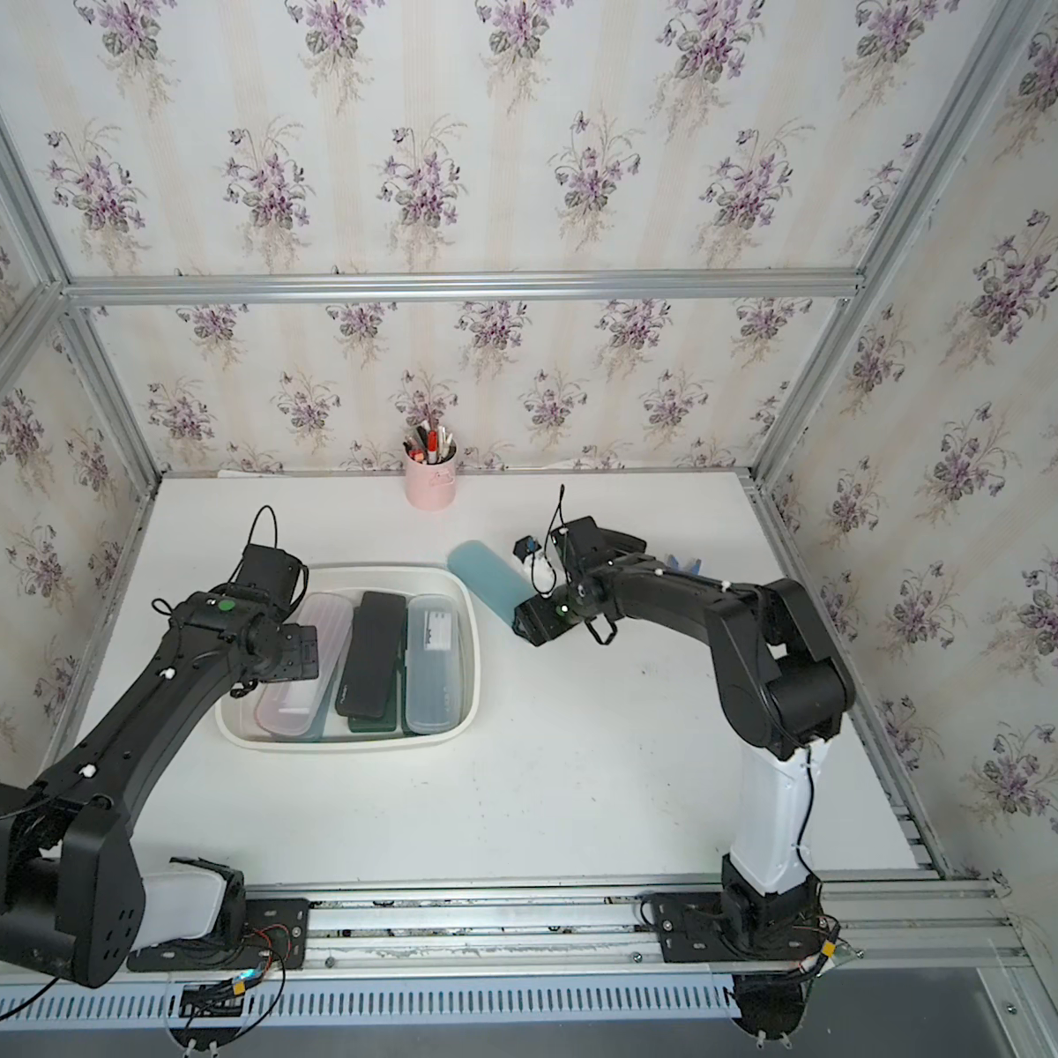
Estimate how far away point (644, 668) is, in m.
0.968
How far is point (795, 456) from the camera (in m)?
1.199
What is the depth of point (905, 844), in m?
0.821
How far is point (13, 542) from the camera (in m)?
0.884
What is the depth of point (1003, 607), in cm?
77.6
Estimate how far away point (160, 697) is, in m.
0.501
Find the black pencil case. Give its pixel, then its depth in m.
(375, 636), 0.955 m
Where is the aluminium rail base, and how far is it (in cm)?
(383, 957), 73.4 cm
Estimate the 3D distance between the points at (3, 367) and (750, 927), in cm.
106.9
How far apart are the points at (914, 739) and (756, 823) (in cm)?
46.4
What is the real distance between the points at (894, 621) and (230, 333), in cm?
111.4
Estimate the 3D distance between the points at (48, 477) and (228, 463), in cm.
33.5
